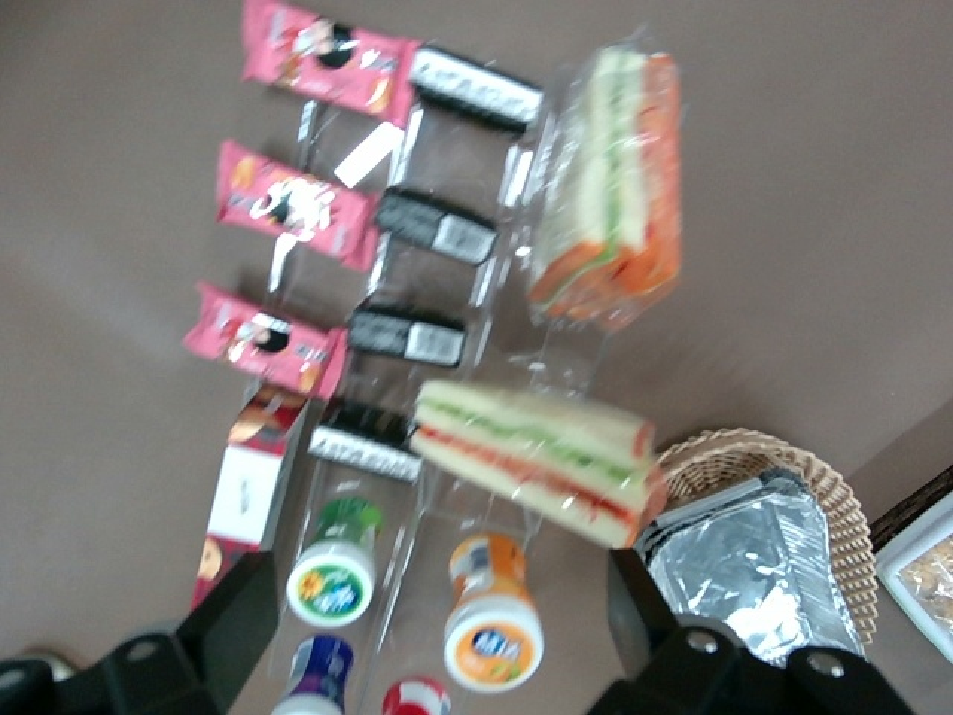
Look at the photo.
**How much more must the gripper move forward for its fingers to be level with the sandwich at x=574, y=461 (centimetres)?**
Roughly 13.4 centimetres.

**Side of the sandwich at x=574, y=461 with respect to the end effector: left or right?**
Right.

